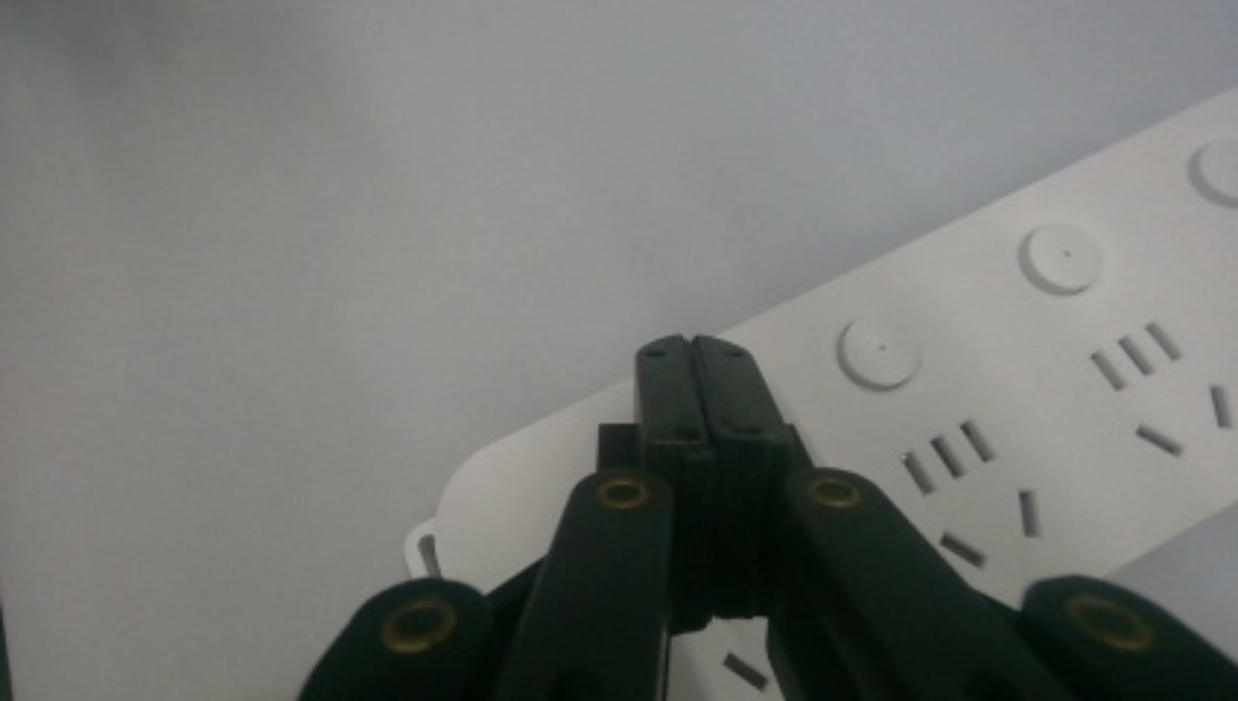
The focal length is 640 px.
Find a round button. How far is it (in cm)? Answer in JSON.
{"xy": [880, 351], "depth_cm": 11.5}
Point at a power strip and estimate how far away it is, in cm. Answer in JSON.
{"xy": [1078, 363], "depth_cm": 11.4}
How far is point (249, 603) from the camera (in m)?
0.135
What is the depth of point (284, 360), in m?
0.152
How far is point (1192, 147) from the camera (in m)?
0.131
